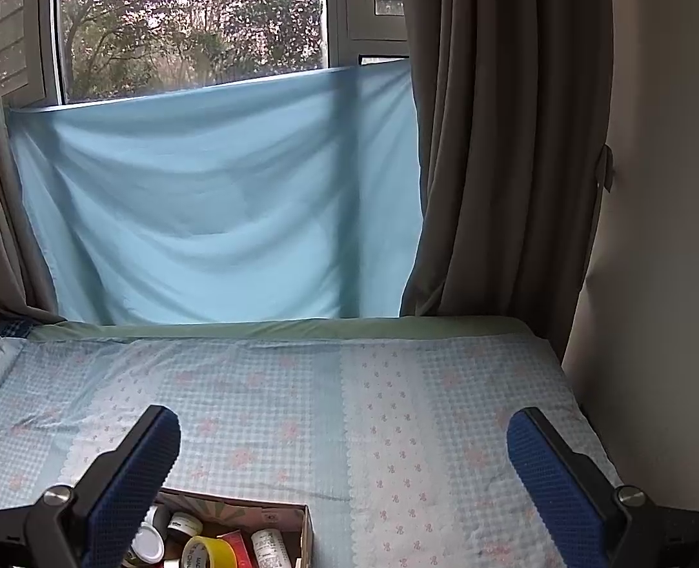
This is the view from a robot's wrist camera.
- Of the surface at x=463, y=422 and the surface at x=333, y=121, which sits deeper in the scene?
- Between the surface at x=463, y=422 and the surface at x=333, y=121, the greater distance from the camera belongs to the surface at x=333, y=121.
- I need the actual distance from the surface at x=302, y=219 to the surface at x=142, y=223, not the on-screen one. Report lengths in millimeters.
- The Euclidean distance from the surface at x=302, y=219 to the surface at x=142, y=223 measures 490mm.
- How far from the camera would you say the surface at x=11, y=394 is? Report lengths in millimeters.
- In camera coordinates, the surface at x=11, y=394 has a depth of 746mm.
